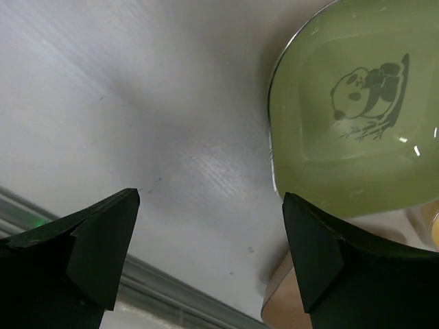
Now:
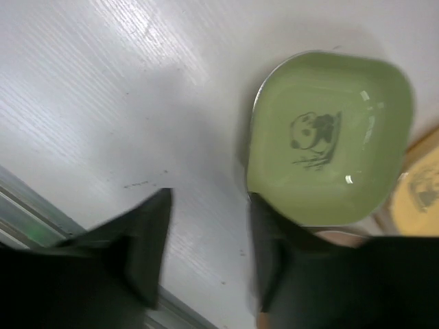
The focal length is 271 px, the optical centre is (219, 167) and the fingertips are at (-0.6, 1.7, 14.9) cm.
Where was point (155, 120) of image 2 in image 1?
[136, 127]
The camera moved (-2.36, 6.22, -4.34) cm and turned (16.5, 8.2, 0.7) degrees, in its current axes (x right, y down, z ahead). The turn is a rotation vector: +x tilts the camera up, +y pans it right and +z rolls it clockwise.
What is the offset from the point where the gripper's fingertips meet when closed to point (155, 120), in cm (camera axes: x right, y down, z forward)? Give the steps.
Same point in image 1: (136, 127)
Lens distortion: small
Without the rotation = (136, 127) rotated by (-16.5, -8.2, -0.7) degrees = (91, 207)
Disparity in y = 207 - 120 = 87 px
Pixels from centre = 207 - 167 = 40 px
Depth = (focal length * move down - pixels from centre * move ahead) / disparity = (271 * 6.22 - 40 * (-4.34)) / 87 = (1685.62 - (-173.6)) / 87 = 1859.22 / 87 = 21.4 cm
Right of the camera = (x - centre x) * depth / focal length = (155 - 219) * 21.4 / 271 = -5.1 cm
Down from the camera = (y - centre y) * depth / focal length = (120 - 167) * 21.4 / 271 = -3.7 cm
From the fingertips = (right, down, depth) - fingertips = (-5.1, -3.7, 21.4) - (-0.6, 1.7, 14.9) = (-4.5, -5.4, 6.5) cm
Would closing now pinch that exact spot? no
